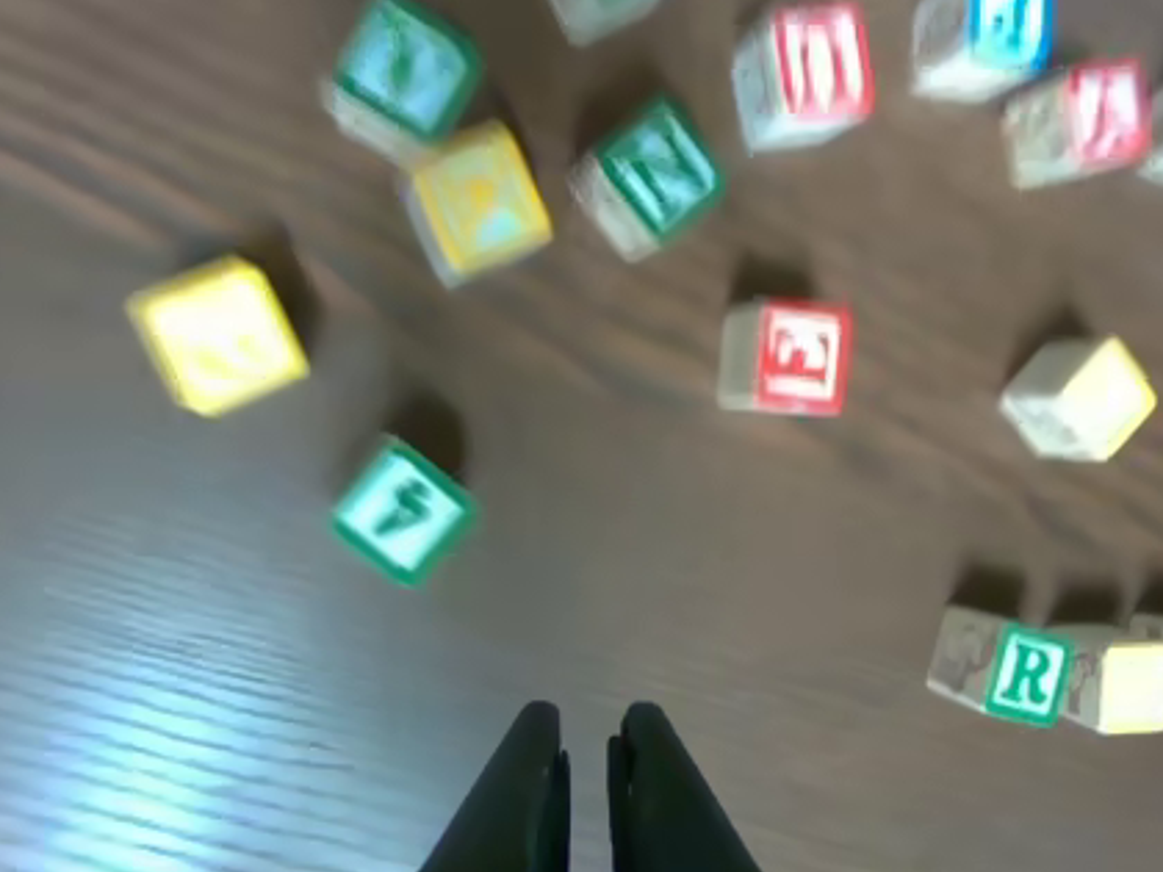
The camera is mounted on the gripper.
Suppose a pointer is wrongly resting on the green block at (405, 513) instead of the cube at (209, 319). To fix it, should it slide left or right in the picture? Left.
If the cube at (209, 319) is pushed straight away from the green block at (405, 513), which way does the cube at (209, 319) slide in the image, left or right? Left.
